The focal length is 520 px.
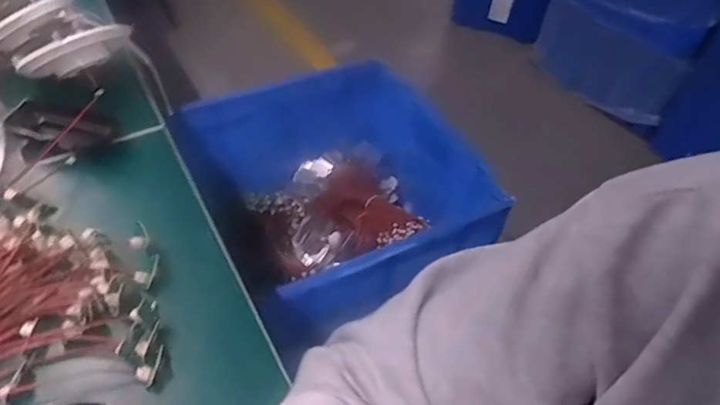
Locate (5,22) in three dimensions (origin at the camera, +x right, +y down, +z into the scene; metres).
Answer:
(-0.399, -0.203, 0.586)

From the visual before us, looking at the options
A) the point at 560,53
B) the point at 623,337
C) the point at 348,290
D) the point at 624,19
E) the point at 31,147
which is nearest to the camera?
the point at 623,337

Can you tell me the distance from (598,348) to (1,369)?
401 millimetres

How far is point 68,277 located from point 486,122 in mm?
1970

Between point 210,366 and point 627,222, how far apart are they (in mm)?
335

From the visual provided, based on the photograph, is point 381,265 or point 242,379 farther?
point 381,265

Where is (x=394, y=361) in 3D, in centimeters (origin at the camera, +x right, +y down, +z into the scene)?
(1.7, 7.8, 25.5)

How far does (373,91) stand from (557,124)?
3.775 ft

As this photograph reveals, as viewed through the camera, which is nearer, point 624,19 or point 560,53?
point 624,19

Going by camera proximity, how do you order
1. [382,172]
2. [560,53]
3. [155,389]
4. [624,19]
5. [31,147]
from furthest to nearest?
1. [560,53]
2. [624,19]
3. [382,172]
4. [31,147]
5. [155,389]

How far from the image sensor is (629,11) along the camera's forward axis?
1.45 m

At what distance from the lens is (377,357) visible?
0.26m

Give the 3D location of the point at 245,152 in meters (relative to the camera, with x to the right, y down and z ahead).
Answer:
(-0.208, -0.092, 0.947)

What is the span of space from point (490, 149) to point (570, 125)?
1.436 ft

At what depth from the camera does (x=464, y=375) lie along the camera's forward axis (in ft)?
0.75

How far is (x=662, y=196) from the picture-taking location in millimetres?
184

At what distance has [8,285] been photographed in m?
0.40

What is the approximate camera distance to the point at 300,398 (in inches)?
10.14

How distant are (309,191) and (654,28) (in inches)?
42.59

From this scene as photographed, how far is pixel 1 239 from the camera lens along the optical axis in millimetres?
423

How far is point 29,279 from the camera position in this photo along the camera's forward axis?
0.41 meters

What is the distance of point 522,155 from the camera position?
2089mm

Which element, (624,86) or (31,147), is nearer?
(31,147)
